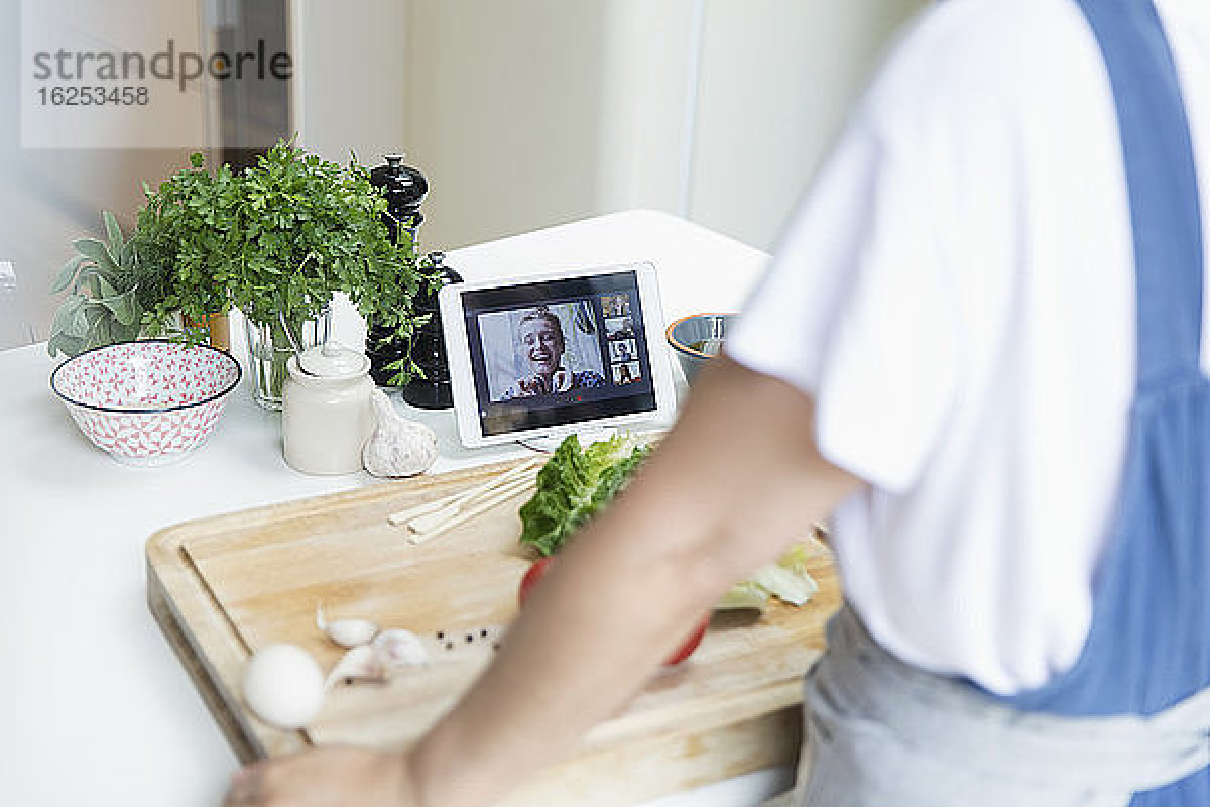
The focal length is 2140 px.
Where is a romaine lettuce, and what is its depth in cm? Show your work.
Pixel: (577, 489)
Endpoints: (521, 541), (630, 438)
Span in the image = sqrt((630 - 521)^2 + (541 - 438)^2) = 150 px
Real span: about 14.0 cm
Distance = focal length * real span / span in the image = 2140 * 14.0 / 150 = 199.7 cm
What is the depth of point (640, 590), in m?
1.483
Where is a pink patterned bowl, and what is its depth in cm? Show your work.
Pixel: (146, 398)
Endpoints: (63, 400), (234, 388)
Span in the image = sqrt((234 - 63)^2 + (400 - 388)^2) = 171 px
Real span: about 17.9 cm
Distance = focal length * real span / span in the image = 2140 * 17.9 / 171 = 224.0 cm
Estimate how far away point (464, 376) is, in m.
2.198
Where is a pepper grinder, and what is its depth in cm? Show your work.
Pixel: (402, 233)
Endpoints: (380, 384), (402, 156)
Span in the image = sqrt((402 - 380)^2 + (384 - 156)^2) = 229 px
Real span: about 24.5 cm
Distance = focal length * real span / span in the image = 2140 * 24.5 / 229 = 229.0 cm
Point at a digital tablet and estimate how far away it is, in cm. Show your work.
Pixel: (555, 354)
Endpoints: (450, 366), (662, 341)
Span in the image = sqrt((662 - 450)^2 + (366 - 341)^2) = 213 px
Real span: about 22.2 cm
Distance = focal length * real span / span in the image = 2140 * 22.2 / 213 = 223.0 cm
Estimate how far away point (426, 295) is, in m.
2.276
